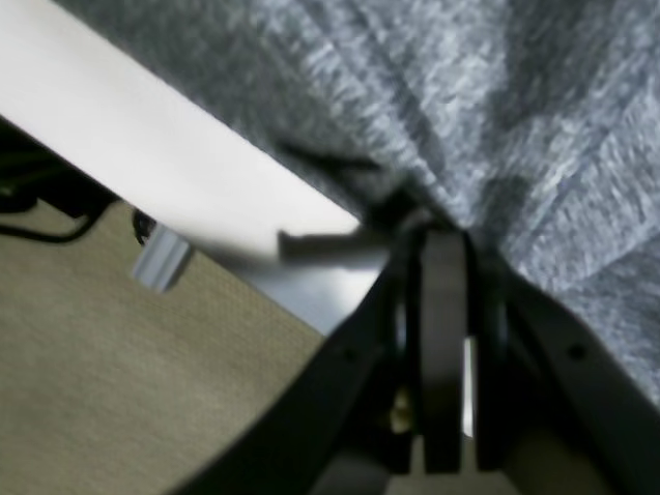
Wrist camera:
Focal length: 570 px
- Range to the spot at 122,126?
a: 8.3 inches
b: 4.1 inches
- a
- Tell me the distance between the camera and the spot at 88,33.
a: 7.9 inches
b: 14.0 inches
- a
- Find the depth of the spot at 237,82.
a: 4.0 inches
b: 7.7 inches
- b
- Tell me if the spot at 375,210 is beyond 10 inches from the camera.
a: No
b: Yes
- a
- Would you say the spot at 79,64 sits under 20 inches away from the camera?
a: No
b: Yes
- b
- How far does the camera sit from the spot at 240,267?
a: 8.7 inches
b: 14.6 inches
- a
